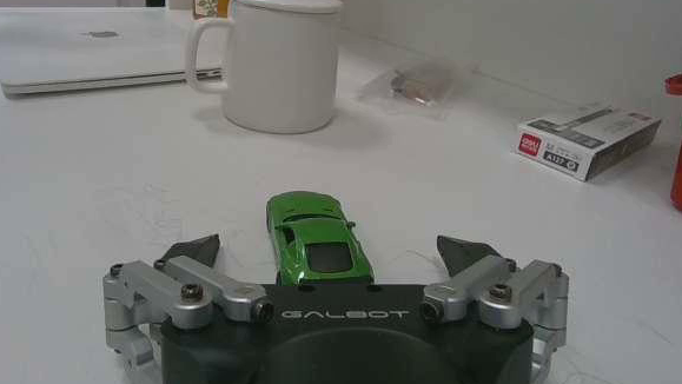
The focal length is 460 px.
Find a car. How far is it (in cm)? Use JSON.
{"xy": [315, 234], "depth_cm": 19.8}
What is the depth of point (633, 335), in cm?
19.3
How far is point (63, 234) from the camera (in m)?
0.217
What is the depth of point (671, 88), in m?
0.280
